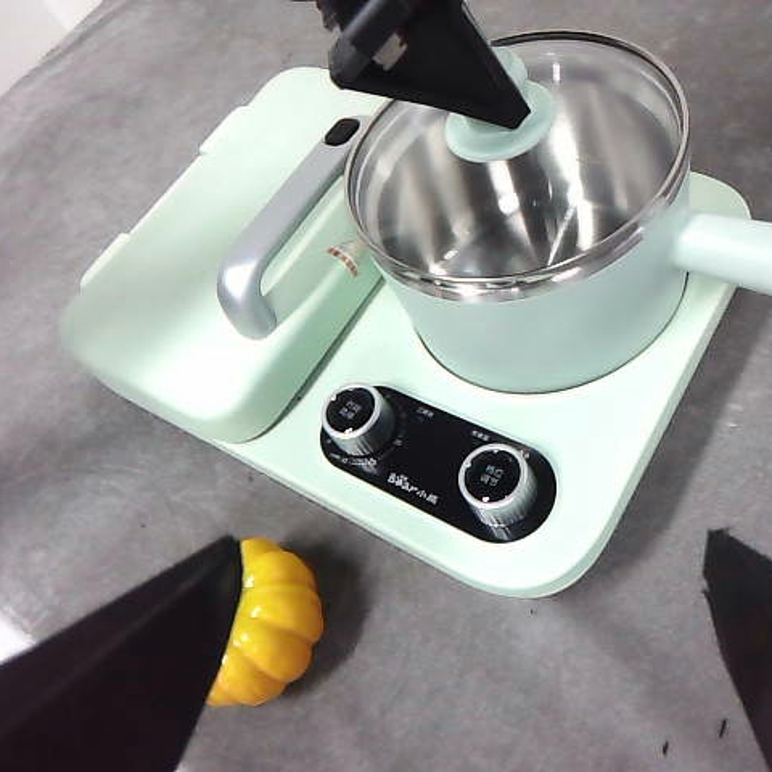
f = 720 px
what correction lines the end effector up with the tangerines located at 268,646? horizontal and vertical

I can't tell, because I don't see any tangerines.

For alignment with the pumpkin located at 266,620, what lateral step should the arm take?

9.9 cm left

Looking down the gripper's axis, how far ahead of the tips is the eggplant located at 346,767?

I can't tell, because I don't see any eggplant.

